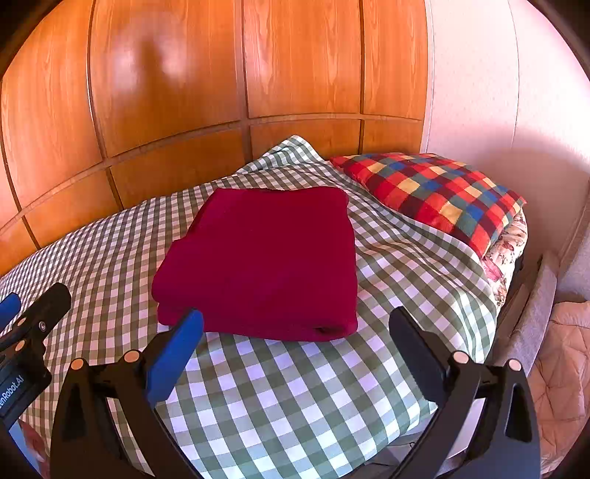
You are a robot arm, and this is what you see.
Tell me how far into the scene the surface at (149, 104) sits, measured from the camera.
34.9 centimetres
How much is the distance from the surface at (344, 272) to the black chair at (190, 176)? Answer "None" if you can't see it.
None
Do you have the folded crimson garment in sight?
Yes
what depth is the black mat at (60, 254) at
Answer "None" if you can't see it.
None
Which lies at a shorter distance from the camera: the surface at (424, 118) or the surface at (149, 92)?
The surface at (149, 92)
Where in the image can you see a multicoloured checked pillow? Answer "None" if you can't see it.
(435, 195)
